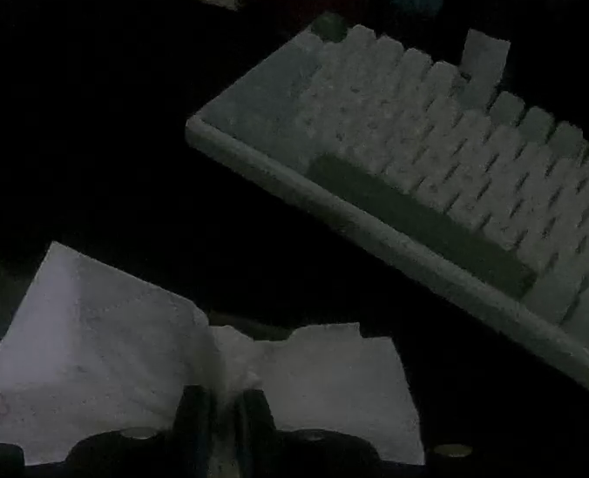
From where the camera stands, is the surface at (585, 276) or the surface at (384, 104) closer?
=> The surface at (585, 276).
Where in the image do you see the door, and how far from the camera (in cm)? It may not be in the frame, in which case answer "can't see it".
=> can't see it
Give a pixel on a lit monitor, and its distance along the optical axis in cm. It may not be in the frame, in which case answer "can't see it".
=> can't see it
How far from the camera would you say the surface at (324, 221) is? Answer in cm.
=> Roughly 31.2 cm.
